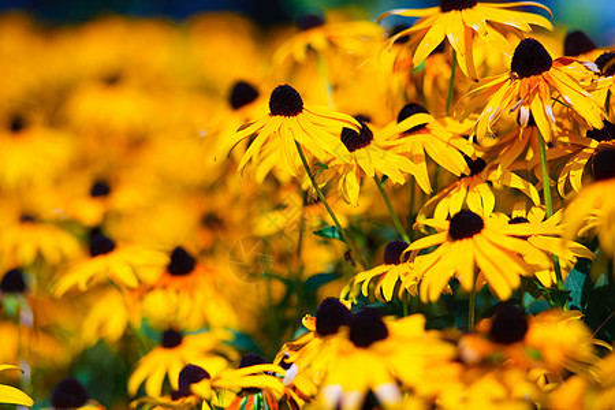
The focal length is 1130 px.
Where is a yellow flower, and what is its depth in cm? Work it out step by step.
Position in the image: (530, 92)
Opposite edges: (459, 101), (580, 86)
Span in the image = √((580 − 459)² + (101 − 86)²) = 122 px
Physical span ≈ 5.6 cm
Depth = focal length × physical span ÷ span in the image = 1130 × 5.6 ÷ 122 = 51.9 cm
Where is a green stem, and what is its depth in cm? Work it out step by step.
Position in the image: (548, 202)
Opposite edges: (539, 130), (559, 289)
Span in the image = √((559 − 539)² + (289 − 130)²) = 160 px
Physical span ≈ 7.2 cm
Depth = focal length × physical span ÷ span in the image = 1130 × 7.2 ÷ 160 = 50.9 cm
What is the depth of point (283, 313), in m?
0.714
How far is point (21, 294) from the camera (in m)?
0.734
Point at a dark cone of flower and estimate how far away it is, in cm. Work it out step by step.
Position in the image: (530, 59)
Opposite edges: (510, 64), (548, 53)
Span in the image = √((548 − 510)² + (64 − 53)²) = 40 px
Physical span ≈ 1.8 cm
Depth = focal length × physical span ÷ span in the image = 1130 × 1.8 ÷ 40 = 50.9 cm
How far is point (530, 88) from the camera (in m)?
0.518
